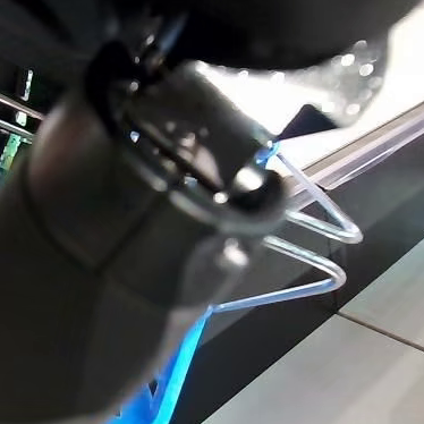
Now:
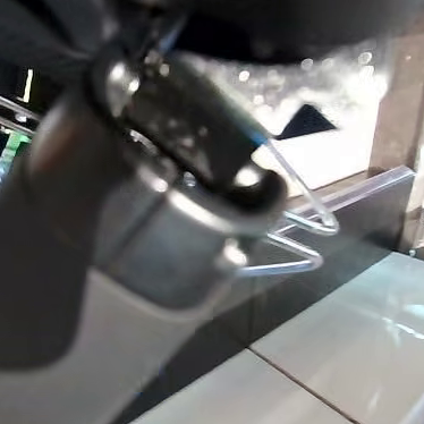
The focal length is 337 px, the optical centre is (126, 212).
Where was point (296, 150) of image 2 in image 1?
hidden
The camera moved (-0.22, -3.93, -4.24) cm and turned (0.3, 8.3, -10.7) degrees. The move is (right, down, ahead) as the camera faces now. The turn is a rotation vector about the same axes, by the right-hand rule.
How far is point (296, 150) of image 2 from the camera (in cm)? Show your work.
In image 1: hidden, so can't triangulate
Depth ≈ 97.0 cm
